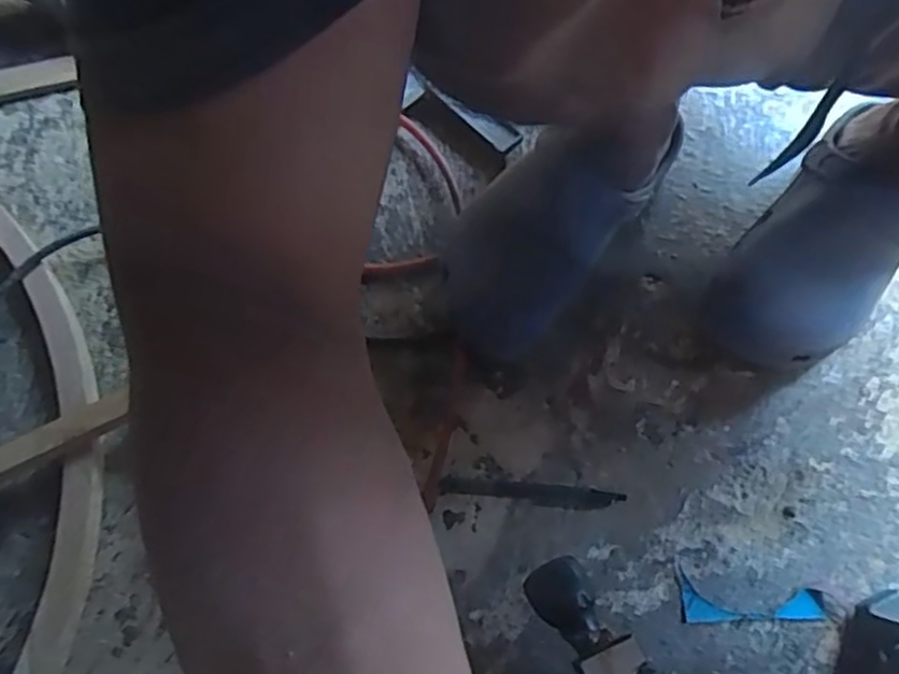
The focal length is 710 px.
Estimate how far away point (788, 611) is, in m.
0.510
